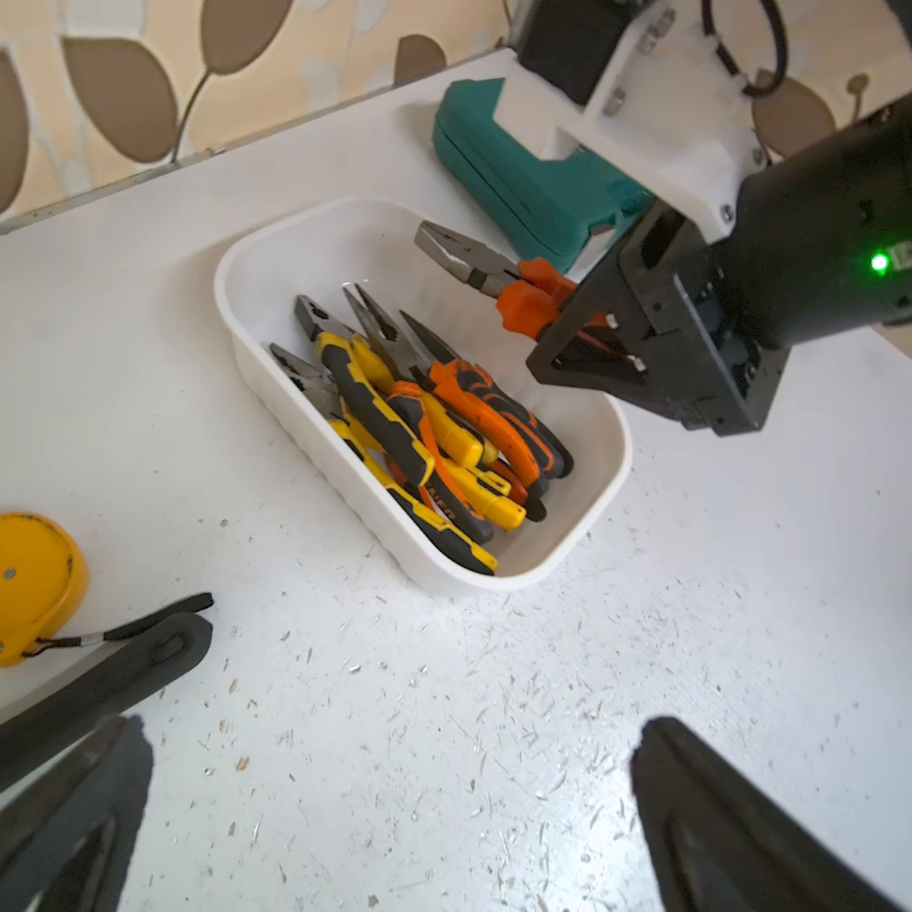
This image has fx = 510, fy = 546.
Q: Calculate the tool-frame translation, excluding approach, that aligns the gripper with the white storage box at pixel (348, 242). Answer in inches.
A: Left: 1.3 inches, then up: 1.9 inches.
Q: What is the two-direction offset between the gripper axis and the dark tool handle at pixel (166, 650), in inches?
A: Left: 4.3 inches, then down: 4.1 inches.
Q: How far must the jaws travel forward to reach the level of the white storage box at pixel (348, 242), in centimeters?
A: ~32.4 centimeters.
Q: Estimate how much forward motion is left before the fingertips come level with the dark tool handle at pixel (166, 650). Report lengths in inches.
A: ~4.6 inches.
